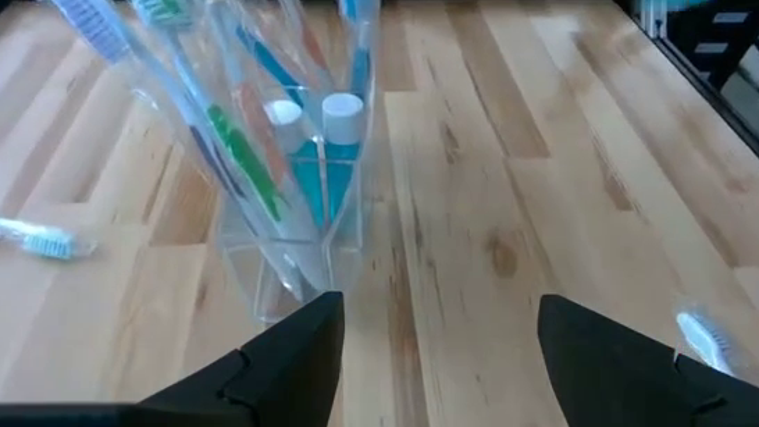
Gripper needs to go left or right to reach the plastic-wrapped toothbrush seen at x=46, y=241? Reply in plain English.
Aligning the TCP with the plastic-wrapped toothbrush seen at x=46, y=241 requires a shift to the left.
Looking down the gripper's axis, how far ahead of the tips is the plastic-wrapped toothbrush seen at x=46, y=241? A rough figure will do. Reply in plain English.
Along where the gripper points, the separation between its tips and the plastic-wrapped toothbrush seen at x=46, y=241 is 17 cm.
